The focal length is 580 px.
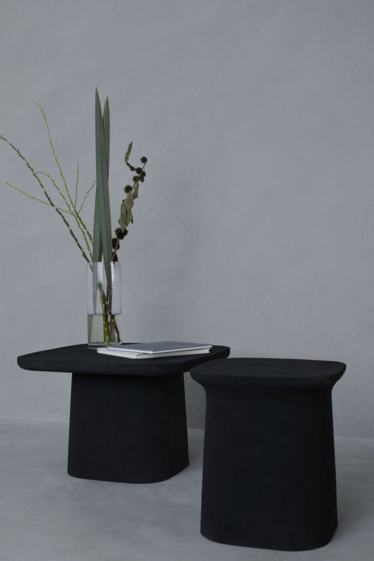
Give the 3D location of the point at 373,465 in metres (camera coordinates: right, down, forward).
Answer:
(0.70, 0.69, 2.19)

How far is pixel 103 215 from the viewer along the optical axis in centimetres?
219

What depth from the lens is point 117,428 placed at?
1982 millimetres

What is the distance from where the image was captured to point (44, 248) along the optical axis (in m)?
3.03

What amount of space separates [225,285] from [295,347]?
0.43 m

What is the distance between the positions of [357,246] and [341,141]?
46 cm

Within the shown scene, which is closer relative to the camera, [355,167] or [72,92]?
[355,167]

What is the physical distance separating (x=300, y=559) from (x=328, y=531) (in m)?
0.13

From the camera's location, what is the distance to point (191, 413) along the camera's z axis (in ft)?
9.11

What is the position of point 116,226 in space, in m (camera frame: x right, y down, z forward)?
(-0.37, -0.28, 3.03)

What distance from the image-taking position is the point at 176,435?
6.78 feet

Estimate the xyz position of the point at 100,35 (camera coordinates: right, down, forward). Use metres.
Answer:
(-0.44, -1.24, 2.96)

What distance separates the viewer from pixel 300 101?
8.55 feet

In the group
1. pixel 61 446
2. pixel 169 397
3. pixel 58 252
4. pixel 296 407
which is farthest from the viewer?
pixel 58 252

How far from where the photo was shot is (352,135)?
8.32 ft

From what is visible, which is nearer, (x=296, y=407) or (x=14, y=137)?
(x=296, y=407)

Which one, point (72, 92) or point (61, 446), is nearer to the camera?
point (61, 446)

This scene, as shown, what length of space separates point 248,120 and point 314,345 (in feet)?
3.50

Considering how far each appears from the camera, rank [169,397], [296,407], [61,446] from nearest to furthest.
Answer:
1. [296,407]
2. [169,397]
3. [61,446]

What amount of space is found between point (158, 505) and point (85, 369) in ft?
1.58

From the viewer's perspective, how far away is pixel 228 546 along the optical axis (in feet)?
4.72

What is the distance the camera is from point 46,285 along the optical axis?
3.02 m

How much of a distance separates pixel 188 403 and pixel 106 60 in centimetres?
176
